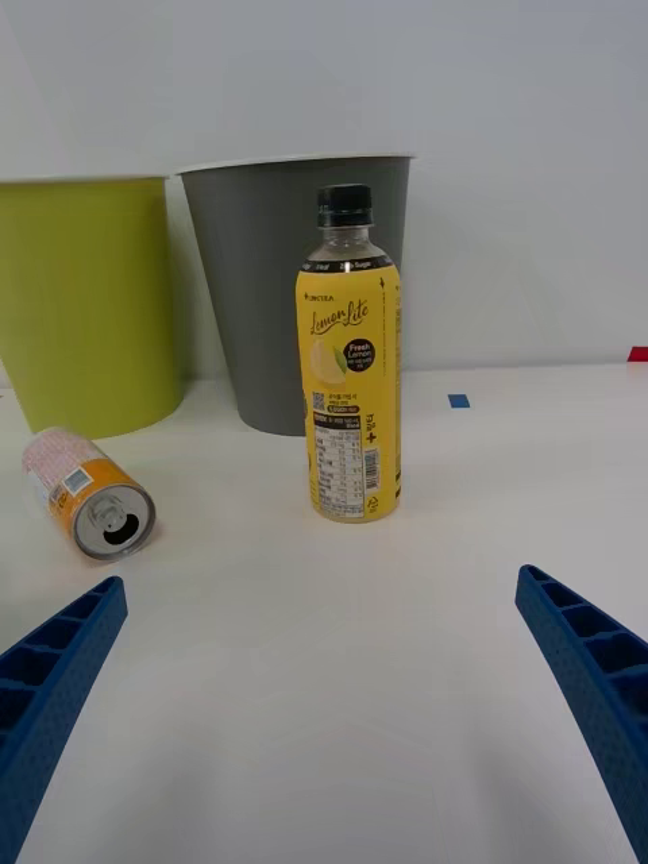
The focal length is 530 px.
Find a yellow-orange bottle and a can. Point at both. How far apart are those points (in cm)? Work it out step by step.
Yellow-orange bottle: at (348, 371), depth: about 30.7 cm
Can: at (89, 492), depth: about 31.9 cm
Gap in the image plane: about 17.1 cm
Depth gap = 31.9 - 30.7 = 1.2 cm
Total distance = sqrt(gap in the image plane^2 + depth gap^2) = sqrt(17.1^2 + 1.2^2) = 17.1 cm
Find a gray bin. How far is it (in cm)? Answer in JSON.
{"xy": [263, 290], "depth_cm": 42.6}
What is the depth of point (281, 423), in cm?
48.8
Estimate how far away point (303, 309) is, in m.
0.308
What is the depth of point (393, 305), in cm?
30.1
